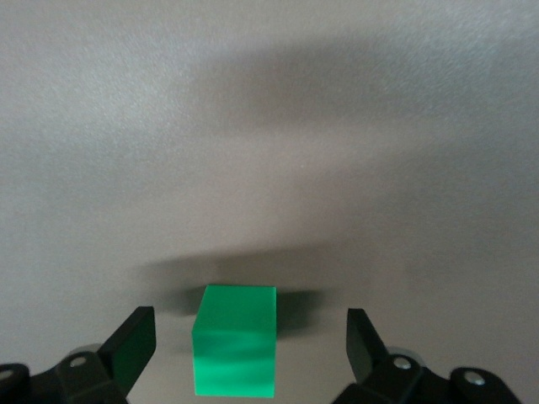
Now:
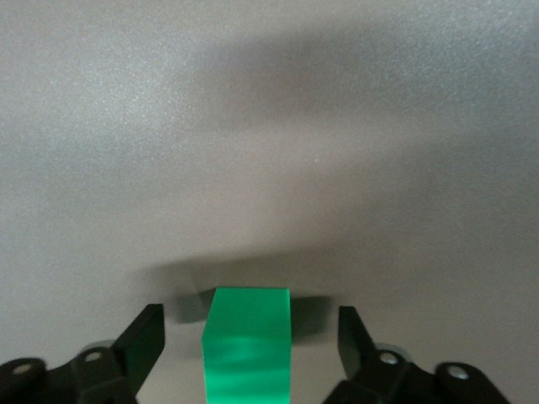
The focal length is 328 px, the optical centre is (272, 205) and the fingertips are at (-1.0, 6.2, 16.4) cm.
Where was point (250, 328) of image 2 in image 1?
[237, 323]
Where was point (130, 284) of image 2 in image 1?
[124, 281]
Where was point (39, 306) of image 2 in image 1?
[34, 302]
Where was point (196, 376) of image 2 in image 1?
[186, 370]
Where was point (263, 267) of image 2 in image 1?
[251, 265]
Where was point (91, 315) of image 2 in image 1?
[85, 310]
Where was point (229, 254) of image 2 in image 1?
[219, 253]
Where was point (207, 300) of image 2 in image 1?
[198, 297]
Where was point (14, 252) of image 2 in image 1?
[12, 249]
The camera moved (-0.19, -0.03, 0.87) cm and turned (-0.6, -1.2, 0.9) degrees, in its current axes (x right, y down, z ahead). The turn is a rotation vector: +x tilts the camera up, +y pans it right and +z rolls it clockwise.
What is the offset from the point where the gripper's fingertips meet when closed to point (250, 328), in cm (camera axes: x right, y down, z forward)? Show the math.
In image 1: (237, 323)
Lens distortion: small
With the camera's turn undone = (237, 323) rotated by (0.6, 1.2, -0.9) degrees = (246, 319)
Disparity in y = 319 - 328 = -9 px, too small to triangulate
Depth ≈ 12.8 cm
Right of the camera = (x - centre x) · depth / focal length = (250 - 272) · 12.8 / 328 = -0.9 cm
Down from the camera = (y - centre y) · depth / focal length = (328 - 205) · 12.8 / 328 = 4.8 cm
From the fingertips = (right, down, depth) - fingertips = (-0.9, 4.8, 12.8) - (-1.0, 6.2, 16.4) = (0.1, -1.4, -3.6) cm
Between the fingers? maybe
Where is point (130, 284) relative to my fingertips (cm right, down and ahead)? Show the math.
In image 1: (124, 281)
Lens distortion: small
With the camera's turn undone = (124, 281) rotated by (0.6, 1.2, -0.9) degrees = (134, 279)
Disparity in y = 279 - 284 = -5 px, too small to triangulate
Depth ≈ 15.1 cm
Right of the camera = (x - centre x) · depth / focal length = (130 - 272) · 15.1 / 328 = -6.5 cm
Down from the camera = (y - centre y) · depth / focal length = (284 - 205) · 15.1 / 328 = 3.6 cm
From the fingertips = (right, down, depth) - fingertips = (-6.5, 3.6, 15.1) - (-1.0, 6.2, 16.4) = (-5.5, -2.6, -1.3) cm
Between the fingers? no
